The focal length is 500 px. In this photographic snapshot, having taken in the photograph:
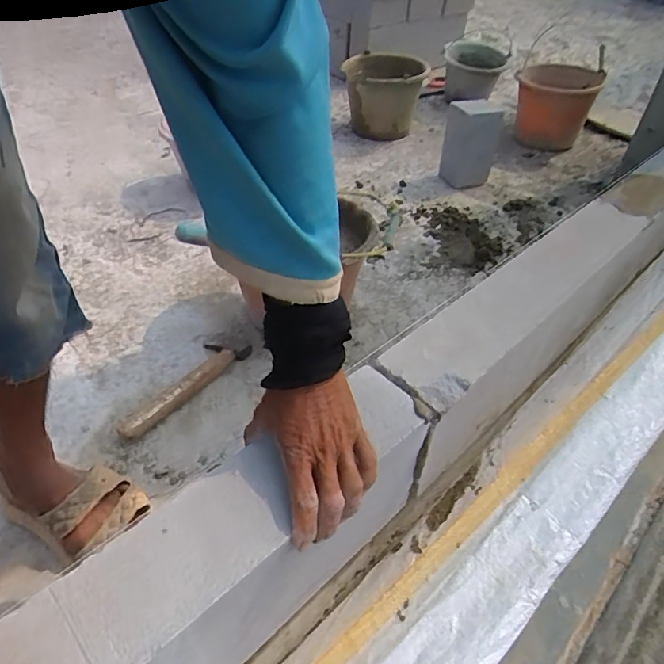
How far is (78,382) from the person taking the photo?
0.852 m

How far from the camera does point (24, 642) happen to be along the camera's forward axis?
36.8 cm

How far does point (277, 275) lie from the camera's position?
16.20 inches

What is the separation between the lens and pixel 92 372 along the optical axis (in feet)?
2.855

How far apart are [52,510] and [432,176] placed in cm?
121.1

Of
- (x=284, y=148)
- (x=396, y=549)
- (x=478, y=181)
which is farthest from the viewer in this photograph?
(x=478, y=181)

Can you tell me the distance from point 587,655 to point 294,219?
1.073 m

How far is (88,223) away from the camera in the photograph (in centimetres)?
120.3

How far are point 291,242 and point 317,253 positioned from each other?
0.91 inches

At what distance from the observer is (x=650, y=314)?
760mm

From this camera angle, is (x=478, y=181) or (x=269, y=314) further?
(x=478, y=181)

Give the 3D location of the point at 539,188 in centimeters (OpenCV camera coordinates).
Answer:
(56.1, -38.9, 136.5)

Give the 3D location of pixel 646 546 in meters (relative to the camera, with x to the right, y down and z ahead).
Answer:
(0.724, 0.494, 1.162)

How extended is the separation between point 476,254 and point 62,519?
93.0 cm

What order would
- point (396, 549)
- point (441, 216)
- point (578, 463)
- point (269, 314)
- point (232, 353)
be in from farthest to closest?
point (441, 216) > point (232, 353) > point (396, 549) > point (578, 463) > point (269, 314)

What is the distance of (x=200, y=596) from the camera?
395mm

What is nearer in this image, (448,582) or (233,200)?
(233,200)

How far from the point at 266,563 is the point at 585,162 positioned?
4.883ft

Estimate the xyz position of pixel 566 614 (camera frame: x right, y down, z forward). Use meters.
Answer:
(0.478, 0.574, 1.025)

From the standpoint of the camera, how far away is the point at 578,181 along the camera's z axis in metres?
1.402

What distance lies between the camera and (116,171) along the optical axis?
1387 mm

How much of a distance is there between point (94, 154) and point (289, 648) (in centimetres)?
133.7

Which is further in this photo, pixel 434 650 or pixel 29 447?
pixel 29 447
